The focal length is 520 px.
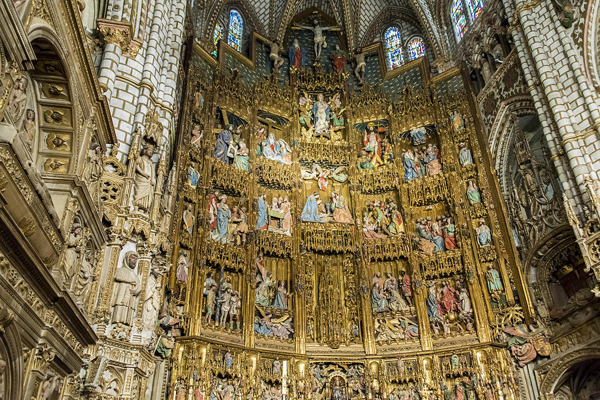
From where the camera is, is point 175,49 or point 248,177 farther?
point 248,177

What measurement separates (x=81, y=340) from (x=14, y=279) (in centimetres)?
289

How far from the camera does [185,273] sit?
14.6 m

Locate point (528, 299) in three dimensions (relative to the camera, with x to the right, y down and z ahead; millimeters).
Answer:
(6677, 2914, 15180)

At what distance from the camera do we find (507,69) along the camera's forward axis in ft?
57.8

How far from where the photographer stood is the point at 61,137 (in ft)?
29.0

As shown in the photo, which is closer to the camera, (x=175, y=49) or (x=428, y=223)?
(x=175, y=49)

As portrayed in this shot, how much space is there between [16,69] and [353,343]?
1289 cm

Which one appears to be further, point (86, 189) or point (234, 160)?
point (234, 160)

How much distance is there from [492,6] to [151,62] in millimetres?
12604

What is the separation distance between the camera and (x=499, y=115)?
17797mm

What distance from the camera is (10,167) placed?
5.91m

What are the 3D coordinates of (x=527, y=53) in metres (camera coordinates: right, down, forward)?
(7.00, -4.54, 16.02)

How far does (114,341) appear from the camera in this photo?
32.3 feet

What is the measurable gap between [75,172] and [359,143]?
529 inches

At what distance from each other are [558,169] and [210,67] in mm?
12418

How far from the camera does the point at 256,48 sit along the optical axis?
72.8 feet

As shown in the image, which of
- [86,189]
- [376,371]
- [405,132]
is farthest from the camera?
[405,132]

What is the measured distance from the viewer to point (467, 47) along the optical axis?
2048 centimetres

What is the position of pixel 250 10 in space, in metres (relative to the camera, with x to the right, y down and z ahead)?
(-2.21, -8.43, 23.06)

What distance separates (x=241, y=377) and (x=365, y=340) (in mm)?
4156

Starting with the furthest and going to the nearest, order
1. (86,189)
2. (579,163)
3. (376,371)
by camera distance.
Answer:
(376,371) → (579,163) → (86,189)

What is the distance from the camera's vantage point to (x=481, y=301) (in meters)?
16.0
